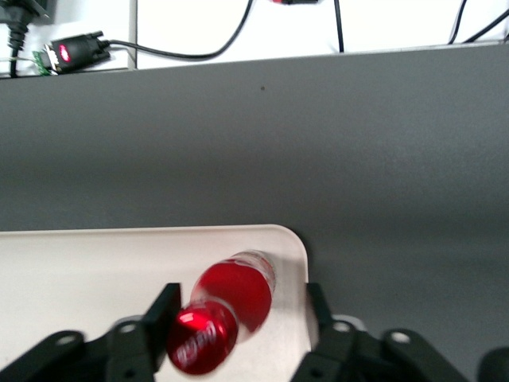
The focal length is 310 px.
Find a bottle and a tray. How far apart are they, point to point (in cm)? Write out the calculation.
Bottle: at (228, 306), depth: about 12.9 cm
Tray: at (75, 280), depth: about 32.0 cm
Difference across the image: about 18.6 cm
Depth difference = 32.0 - 12.9 = 19.1 cm
Straight-line distance = sqrt(difference across the image^2 + depth difference^2) = sqrt(18.6^2 + 19.1^2) = 26.7 cm
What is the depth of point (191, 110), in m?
0.34
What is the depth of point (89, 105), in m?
0.34
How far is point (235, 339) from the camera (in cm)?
12.2
